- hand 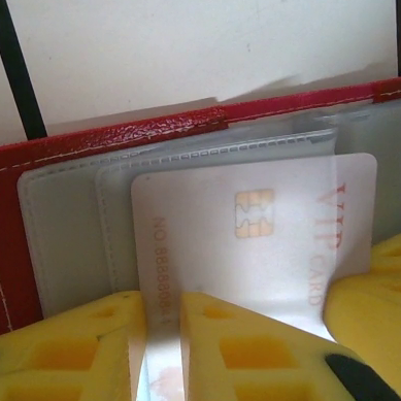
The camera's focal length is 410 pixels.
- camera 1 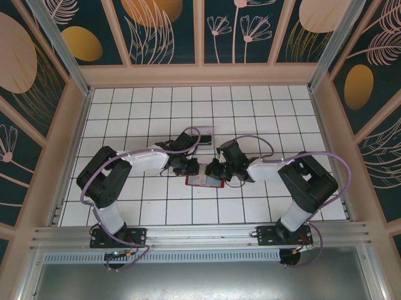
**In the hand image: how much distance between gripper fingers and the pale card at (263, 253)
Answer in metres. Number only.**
0.027

